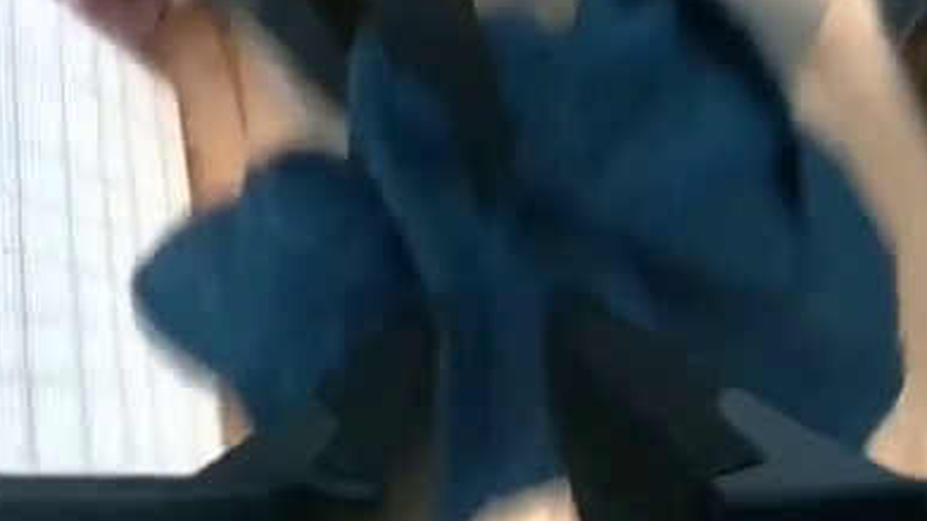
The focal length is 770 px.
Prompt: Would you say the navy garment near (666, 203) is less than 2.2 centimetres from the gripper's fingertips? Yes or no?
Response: no

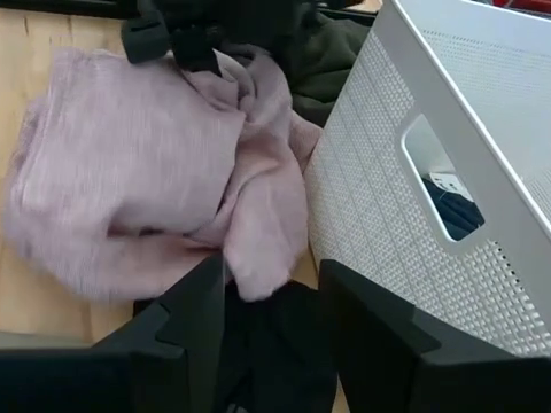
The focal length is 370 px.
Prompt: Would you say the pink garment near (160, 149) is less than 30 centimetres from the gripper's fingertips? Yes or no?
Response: yes

